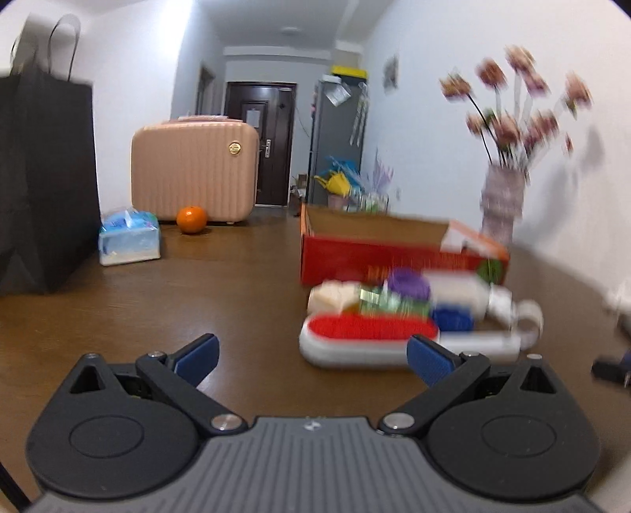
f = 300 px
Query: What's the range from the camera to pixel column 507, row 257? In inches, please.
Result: 15.2 in
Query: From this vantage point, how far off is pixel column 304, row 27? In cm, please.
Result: 294.3 cm
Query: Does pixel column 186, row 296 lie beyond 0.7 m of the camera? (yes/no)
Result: no
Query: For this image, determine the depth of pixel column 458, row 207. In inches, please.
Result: 51.3 in
